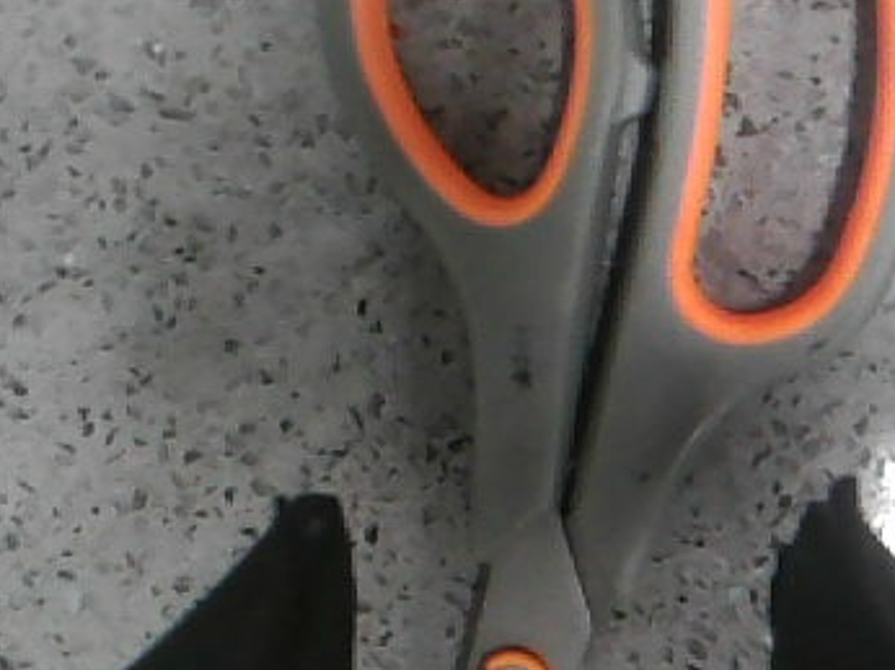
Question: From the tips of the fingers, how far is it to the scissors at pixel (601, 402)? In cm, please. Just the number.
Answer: 4.8

